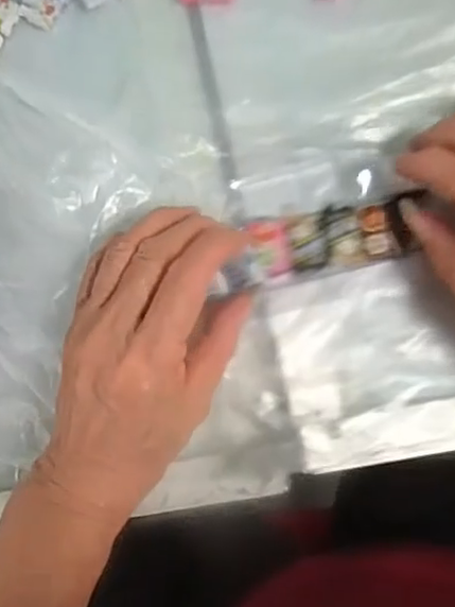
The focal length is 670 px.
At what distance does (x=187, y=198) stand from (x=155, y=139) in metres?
0.03

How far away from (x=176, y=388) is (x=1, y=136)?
160 mm

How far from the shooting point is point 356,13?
1.039 ft

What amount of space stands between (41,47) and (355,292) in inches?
7.81

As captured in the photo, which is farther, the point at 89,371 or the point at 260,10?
the point at 260,10

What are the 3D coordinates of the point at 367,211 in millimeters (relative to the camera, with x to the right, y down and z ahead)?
(64, -42, 312)

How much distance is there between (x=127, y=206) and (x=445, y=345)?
0.540ft

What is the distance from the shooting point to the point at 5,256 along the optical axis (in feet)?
1.08

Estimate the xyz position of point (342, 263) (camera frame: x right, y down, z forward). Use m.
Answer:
(0.054, -0.019, 0.318)

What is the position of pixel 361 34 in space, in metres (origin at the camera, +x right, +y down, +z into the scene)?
(0.062, -0.125, 0.316)

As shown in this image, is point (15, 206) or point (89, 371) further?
point (15, 206)

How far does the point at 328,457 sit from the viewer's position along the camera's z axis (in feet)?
1.04

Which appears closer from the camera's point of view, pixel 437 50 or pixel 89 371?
pixel 89 371

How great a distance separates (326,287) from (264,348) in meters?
0.04

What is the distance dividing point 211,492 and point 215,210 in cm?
13.9

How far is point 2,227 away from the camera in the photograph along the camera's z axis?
0.33m

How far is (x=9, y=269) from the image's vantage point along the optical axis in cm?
33.1

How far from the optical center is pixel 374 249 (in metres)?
0.31

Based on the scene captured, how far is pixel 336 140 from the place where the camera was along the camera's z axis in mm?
314

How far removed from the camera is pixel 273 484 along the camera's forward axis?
32.2 cm

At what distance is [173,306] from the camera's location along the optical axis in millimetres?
265
